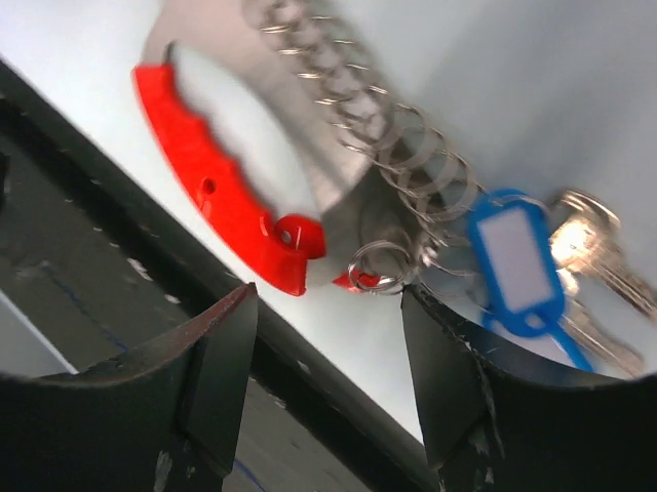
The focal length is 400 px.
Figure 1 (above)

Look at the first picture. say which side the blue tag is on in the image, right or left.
Right.
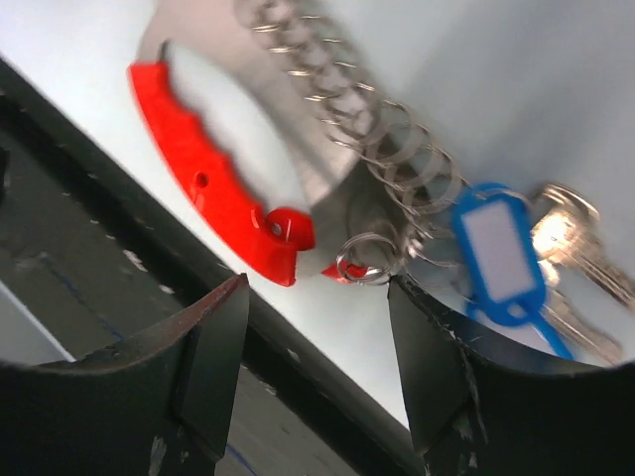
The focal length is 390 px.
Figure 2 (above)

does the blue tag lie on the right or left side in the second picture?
Right.
